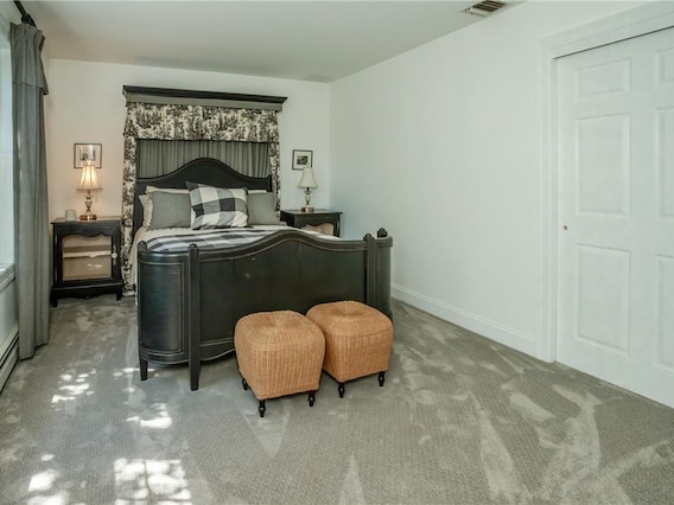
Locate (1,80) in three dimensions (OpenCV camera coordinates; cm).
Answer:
(-230, -118, 319)

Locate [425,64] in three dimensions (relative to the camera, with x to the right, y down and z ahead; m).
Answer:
(0.78, -1.66, 4.25)

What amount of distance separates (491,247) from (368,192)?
1930 millimetres

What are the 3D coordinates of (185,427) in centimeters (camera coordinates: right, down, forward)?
(-73, 84, 228)

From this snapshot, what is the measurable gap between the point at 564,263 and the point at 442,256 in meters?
1.17

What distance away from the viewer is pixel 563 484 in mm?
1881

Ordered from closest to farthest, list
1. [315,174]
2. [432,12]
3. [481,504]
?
[481,504], [432,12], [315,174]

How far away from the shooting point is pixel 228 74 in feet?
17.7

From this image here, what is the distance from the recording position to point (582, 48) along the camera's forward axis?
2.87 metres

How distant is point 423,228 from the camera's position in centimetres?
441

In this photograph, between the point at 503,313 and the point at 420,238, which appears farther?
the point at 420,238

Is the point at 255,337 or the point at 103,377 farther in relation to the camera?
the point at 103,377

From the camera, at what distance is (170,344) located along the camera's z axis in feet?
8.92

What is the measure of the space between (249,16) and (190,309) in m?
2.25

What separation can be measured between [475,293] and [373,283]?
3.21 feet

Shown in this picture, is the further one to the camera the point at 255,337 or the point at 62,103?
the point at 62,103

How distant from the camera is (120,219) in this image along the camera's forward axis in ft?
15.2

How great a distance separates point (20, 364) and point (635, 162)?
12.8 feet

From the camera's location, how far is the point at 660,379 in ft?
8.63

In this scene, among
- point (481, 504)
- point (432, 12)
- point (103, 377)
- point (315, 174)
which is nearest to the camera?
point (481, 504)

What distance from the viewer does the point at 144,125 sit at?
4921 mm

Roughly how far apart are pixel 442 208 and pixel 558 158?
119cm

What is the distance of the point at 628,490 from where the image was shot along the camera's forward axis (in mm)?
1854
